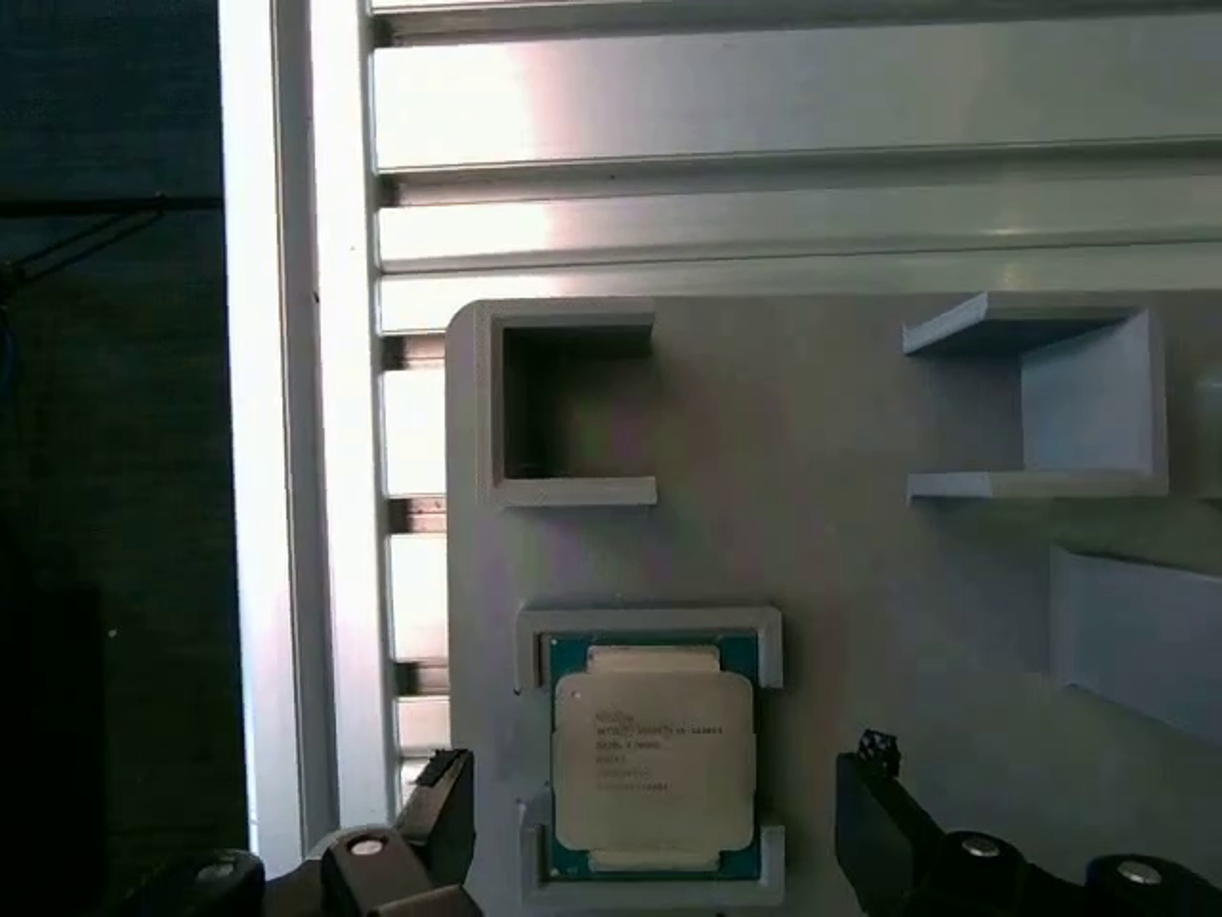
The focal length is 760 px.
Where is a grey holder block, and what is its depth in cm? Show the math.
Location: (1089, 358)
Endpoints: (1035, 297), (1035, 497)
Size in the image = 497 - 297 = 200 px
Real size ~ 3.7 cm
Distance from the camera = focal length * real size / size in the image = 760 * 3.7 / 200 = 14.1 cm
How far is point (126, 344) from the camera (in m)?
1.029
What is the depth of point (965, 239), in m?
0.183
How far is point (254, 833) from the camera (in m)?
0.186
